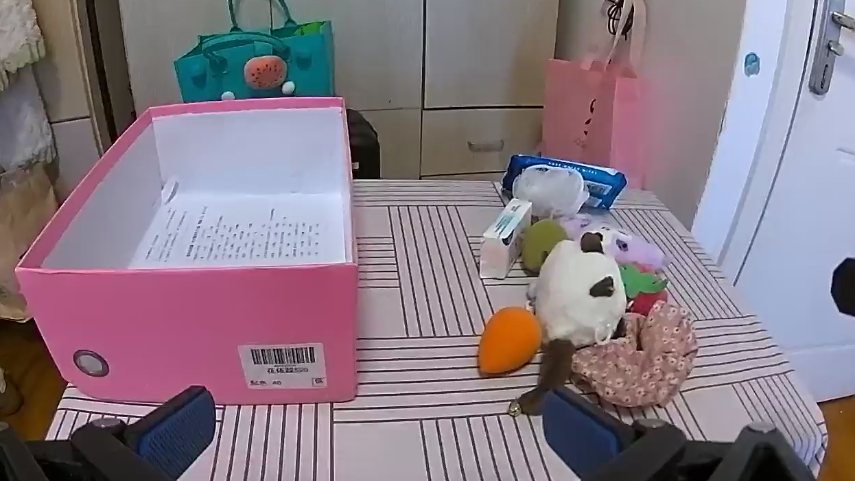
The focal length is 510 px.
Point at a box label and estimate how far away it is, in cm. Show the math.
Location: (289, 366)
Edges: (242, 368), (324, 365)
Span in the image = √((324 - 242)² + (368 - 365)²) = 82 px
True span ≈ 5.0 cm
Distance from the camera = focal length × true span / span in the image = 510 × 5.0 / 82 = 31.1 cm
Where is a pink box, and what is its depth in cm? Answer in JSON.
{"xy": [182, 301], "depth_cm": 26.3}
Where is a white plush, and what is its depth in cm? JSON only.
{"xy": [567, 310], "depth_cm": 33.8}
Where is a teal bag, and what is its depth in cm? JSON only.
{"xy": [289, 60], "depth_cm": 93.0}
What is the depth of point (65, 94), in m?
1.154
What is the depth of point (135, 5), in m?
0.966
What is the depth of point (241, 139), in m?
0.502
